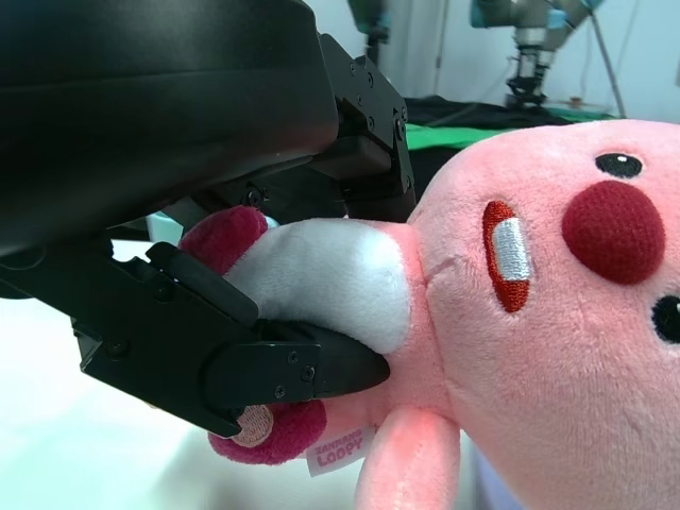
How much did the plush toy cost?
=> The photo can't show what the plush toy cost.
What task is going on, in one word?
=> Grasping
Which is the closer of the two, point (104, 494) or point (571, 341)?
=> It looks like point (571, 341) is nearer.
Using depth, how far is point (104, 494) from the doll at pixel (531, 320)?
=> It's about 22.7 centimeters.
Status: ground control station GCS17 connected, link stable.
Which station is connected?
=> GCS17
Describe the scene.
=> A black robotic gripper holds a pink plush toy with a round dark red nose and a white belly above a white surface. In the blurry background there is other robotic equipment, along with black and green material near a pale wall.
